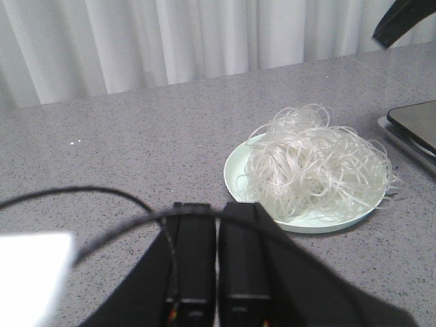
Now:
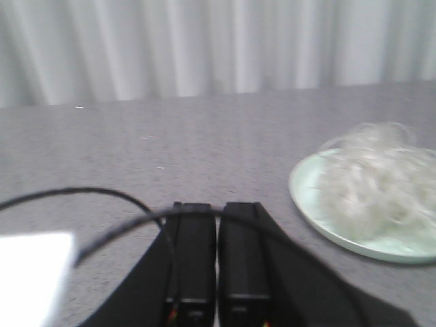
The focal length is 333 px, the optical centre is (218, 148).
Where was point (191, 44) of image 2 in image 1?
[114, 37]
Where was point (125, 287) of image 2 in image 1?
on the gripper
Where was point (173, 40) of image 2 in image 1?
[94, 34]
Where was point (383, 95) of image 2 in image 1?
[306, 74]
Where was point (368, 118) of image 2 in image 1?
[293, 99]
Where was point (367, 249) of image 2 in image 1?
[293, 225]
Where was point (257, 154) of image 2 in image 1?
[192, 146]
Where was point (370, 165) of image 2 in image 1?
[290, 147]
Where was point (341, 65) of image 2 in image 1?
[266, 48]
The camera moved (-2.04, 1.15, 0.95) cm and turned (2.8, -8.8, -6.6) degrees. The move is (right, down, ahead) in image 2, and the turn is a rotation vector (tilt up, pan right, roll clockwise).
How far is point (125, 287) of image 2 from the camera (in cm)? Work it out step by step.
Match in image 1: it moves with the camera, so can't triangulate
Estimated depth ≈ 6.9 cm
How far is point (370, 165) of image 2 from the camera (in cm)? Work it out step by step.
Match in image 1: (290, 147)
Lens distortion: small
Corrected for the turn = (290, 147) rotated by (-2.8, 8.8, 6.6) degrees = (345, 175)
Parallax in x = 345 - 370 = -25 px
Pixels from centre = 345 - 218 = 127 px
Depth = (focal length · move right - pixels from centre · move ahead) / parallax = (333 · (-2.04) - 127 · 0.95) / (-25) = (-679.32 - 120.65) / (-25) = -799.97 / (-25) = 32.0 cm
